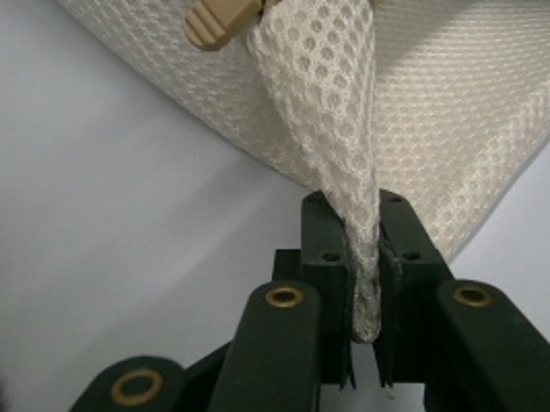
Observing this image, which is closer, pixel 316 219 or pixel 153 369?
pixel 153 369

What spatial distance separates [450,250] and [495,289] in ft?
0.12

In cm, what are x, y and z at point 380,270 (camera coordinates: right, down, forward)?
(1.9, 1.2, 8.1)

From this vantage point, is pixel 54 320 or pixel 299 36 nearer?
pixel 299 36

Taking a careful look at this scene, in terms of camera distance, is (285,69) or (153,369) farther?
(285,69)

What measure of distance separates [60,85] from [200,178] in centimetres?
5.2

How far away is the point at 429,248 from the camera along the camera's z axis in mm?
73

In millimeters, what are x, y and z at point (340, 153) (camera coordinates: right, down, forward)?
(12, -10, 81)

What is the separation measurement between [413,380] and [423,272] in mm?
19

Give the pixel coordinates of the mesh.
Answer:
[322, 89]

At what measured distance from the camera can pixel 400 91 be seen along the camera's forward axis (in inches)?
5.33

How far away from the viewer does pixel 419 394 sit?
3.83 inches

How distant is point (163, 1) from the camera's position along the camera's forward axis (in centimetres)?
10.3

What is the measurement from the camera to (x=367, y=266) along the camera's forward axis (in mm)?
82

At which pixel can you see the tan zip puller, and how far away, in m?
(223, 9), 0.077 m

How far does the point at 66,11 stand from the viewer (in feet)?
0.49

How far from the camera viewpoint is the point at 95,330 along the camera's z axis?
0.329ft

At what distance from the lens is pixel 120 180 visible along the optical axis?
119 millimetres

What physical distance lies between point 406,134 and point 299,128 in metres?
0.05
